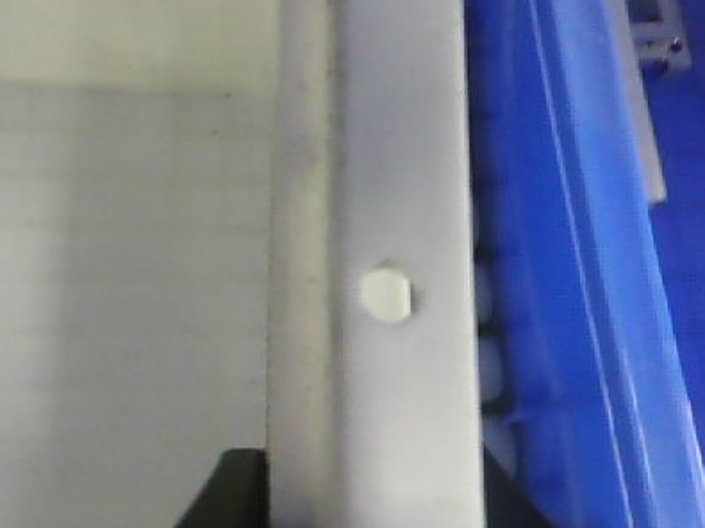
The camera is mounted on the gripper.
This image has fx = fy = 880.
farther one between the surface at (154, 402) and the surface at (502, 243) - The surface at (502, 243)
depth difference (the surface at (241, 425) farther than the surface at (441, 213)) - 20.3 cm
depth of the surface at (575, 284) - 25.8 cm
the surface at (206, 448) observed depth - 29.0 cm
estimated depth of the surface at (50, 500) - 27.8 cm
